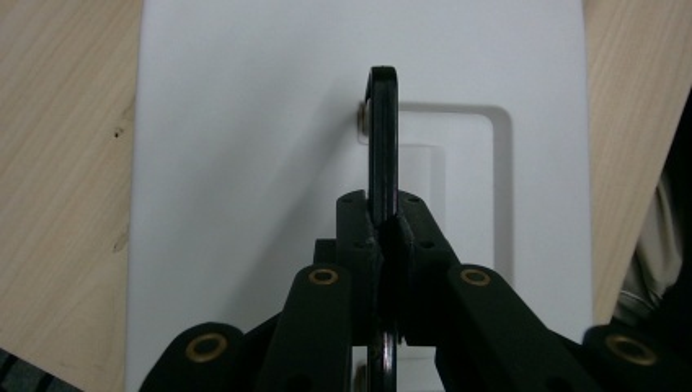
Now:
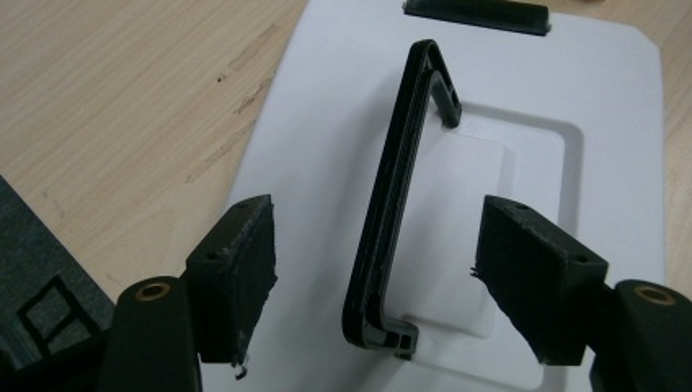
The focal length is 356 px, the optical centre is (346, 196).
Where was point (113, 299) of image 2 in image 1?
[77, 384]
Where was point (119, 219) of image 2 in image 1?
[54, 305]
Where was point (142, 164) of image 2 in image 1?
[60, 243]
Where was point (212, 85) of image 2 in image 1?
[111, 142]
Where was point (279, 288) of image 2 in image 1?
hidden
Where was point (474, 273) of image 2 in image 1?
hidden
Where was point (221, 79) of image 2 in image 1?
[118, 133]
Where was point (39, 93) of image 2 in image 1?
out of view
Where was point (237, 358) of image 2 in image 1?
on the gripper
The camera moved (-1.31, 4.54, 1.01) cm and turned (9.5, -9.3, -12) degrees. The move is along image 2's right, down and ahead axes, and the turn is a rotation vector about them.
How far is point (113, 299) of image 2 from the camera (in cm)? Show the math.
Same point in image 1: (77, 384)
Lens distortion: small
Corrected for the turn = (77, 384) rotated by (-9.5, 9.3, 12) degrees = (103, 384)
Disparity in y = 384 − 299 = 85 px
Pixels from centre = 384 − 196 = 188 px
Depth = (focal length × move down − pixels from centre × move ahead) / disparity = (356 × 4.54 − 188 × 1.01) / 85 = (1616.24 − 189.88) / 85 = 1426.36 / 85 = 16.8 cm
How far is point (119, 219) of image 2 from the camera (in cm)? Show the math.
Same point in image 1: (54, 305)
Lens distortion: small
Corrected for the turn = (54, 305) rotated by (-9.5, 9.3, 12) degrees = (108, 301)
Disparity in y = 301 − 219 = 82 px
Pixels from centre = 301 − 196 = 105 px
Depth = (focal length × move down − pixels from centre × move ahead) / disparity = (356 × 4.54 − 105 × 1.01) / 82 = (1616.24 − 106.05) / 82 = 1510.19 / 82 = 18.4 cm
